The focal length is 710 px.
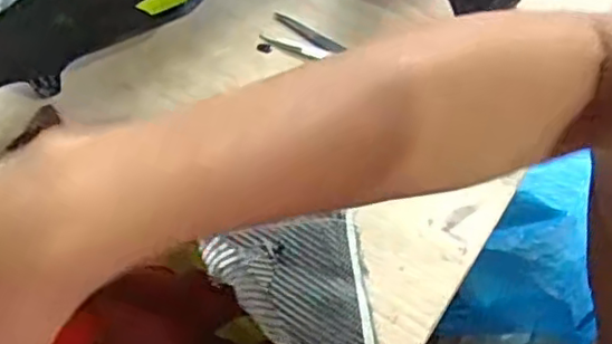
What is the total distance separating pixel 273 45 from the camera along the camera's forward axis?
27.11 inches

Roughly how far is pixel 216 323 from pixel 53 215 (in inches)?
7.20

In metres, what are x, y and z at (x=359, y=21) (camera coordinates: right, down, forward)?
(0.054, -0.147, 0.702)

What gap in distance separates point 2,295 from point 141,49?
493mm

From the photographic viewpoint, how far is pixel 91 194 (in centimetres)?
22.5

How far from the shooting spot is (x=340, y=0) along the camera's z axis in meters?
0.715

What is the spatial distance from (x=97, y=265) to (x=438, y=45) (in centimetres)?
14.5

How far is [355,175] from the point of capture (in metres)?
0.268

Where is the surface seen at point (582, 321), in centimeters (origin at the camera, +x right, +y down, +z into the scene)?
(32.0, 17.2, 78.2)

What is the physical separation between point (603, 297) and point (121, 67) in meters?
0.560

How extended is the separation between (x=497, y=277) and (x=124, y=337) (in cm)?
52.0

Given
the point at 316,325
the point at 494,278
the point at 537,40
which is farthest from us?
the point at 494,278

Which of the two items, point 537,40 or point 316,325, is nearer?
point 537,40

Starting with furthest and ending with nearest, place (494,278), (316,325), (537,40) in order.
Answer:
(494,278), (316,325), (537,40)

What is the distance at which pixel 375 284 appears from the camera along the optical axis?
0.561 m

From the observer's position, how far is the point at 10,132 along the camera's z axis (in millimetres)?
669

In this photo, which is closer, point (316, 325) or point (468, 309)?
point (316, 325)

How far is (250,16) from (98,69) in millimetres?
150

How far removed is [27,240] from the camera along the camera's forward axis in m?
0.217

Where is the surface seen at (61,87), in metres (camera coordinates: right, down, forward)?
(-0.216, -0.075, 0.671)

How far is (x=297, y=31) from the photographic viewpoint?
692 mm

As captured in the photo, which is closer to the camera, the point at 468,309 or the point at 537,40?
the point at 537,40

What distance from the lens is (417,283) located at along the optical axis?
55.9cm
